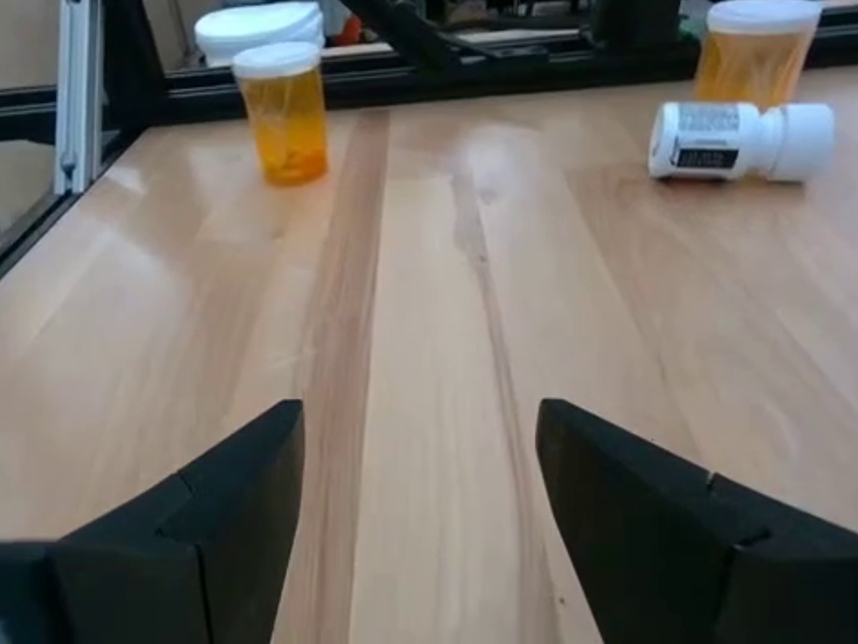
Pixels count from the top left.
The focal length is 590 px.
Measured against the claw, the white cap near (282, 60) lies left.
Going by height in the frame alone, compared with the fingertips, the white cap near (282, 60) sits higher.
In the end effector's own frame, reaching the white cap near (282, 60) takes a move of 52 mm left, 74 mm up and 227 mm forward.
